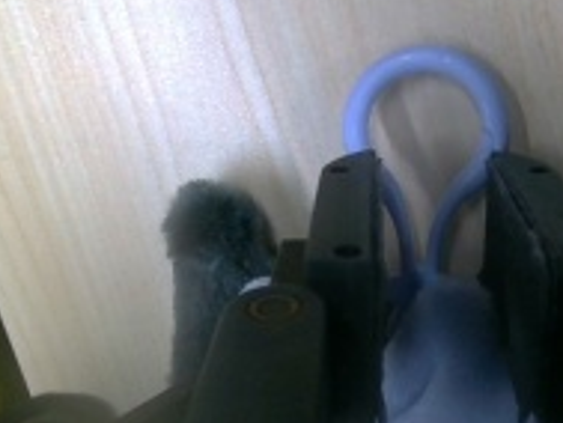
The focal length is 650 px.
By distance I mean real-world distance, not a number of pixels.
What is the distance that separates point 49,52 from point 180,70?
0.03 m

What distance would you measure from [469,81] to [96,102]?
0.08 metres

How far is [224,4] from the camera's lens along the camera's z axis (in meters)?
0.12

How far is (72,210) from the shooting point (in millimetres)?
151

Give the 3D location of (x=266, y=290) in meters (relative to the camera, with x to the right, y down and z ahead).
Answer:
(-0.001, 0.009, 0.076)

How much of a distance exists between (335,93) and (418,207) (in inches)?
1.22

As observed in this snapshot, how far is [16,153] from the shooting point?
6.03 inches

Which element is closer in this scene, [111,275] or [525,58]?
[525,58]

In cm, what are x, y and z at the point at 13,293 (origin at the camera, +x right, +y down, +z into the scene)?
(-6.2, 1.9, 16.5)

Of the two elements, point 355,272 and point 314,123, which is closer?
point 355,272

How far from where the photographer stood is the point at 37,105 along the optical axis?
0.482 ft

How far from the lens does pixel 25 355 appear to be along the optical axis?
0.555 ft

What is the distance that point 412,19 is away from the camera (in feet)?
0.35

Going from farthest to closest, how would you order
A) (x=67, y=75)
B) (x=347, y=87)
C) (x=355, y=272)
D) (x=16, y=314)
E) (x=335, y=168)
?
(x=16, y=314)
(x=67, y=75)
(x=347, y=87)
(x=335, y=168)
(x=355, y=272)

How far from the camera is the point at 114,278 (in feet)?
0.50

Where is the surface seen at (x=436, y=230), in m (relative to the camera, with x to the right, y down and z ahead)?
(0.024, 0.003, 0.097)

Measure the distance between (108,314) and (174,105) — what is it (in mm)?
52

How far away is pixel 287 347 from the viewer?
0.07 meters

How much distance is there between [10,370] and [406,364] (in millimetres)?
192

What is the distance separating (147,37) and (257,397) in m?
0.09

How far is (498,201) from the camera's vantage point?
3.35 inches

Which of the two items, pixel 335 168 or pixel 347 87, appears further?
pixel 347 87

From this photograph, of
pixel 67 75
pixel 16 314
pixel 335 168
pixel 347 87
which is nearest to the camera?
pixel 335 168
